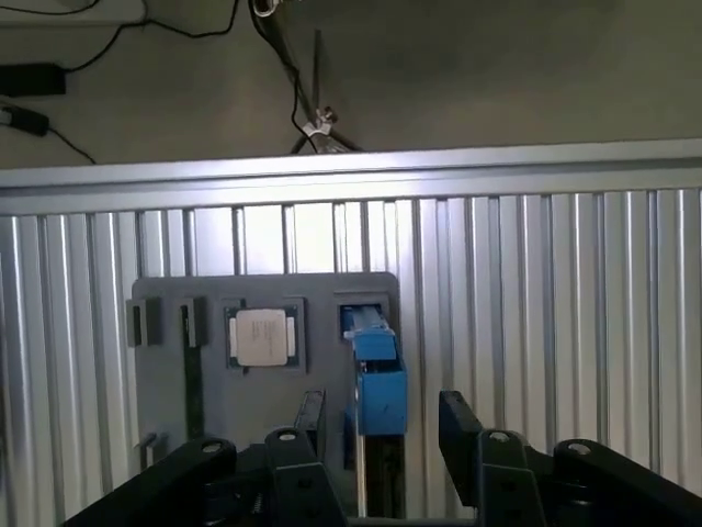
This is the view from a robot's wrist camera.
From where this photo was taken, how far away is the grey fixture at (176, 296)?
Measured from the camera, the grey fixture at (176, 296) is 33.1 cm away.
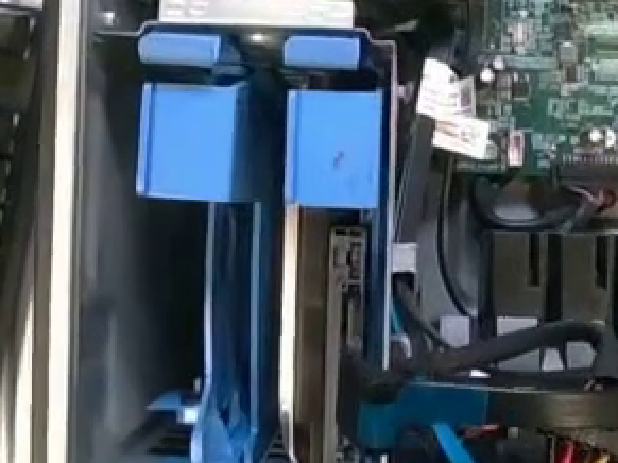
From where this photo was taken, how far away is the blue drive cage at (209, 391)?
Measured from the camera, the blue drive cage at (209, 391) is 22.0 cm away.
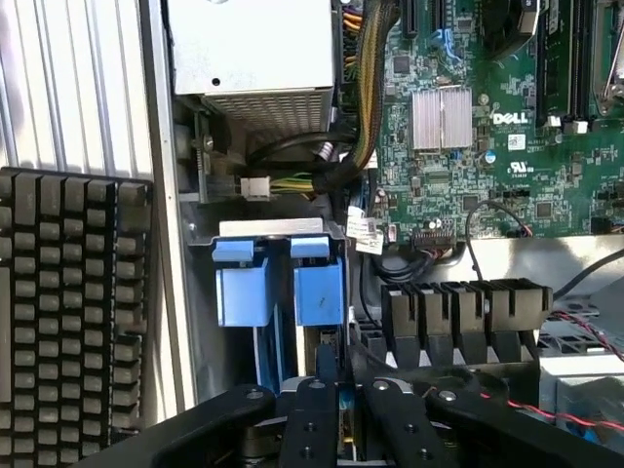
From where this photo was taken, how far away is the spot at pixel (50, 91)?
Measured from the camera, the spot at pixel (50, 91) is 31.6 cm away.
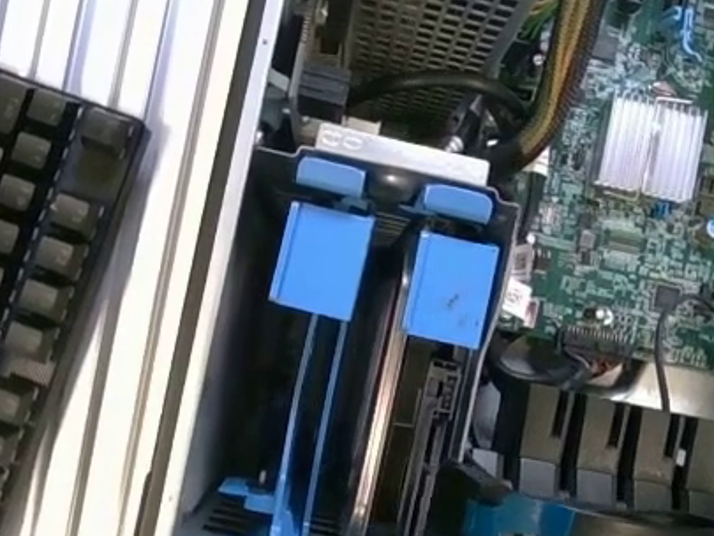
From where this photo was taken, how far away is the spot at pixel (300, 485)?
Measured from the camera, the spot at pixel (300, 485) is 20.4 cm away.
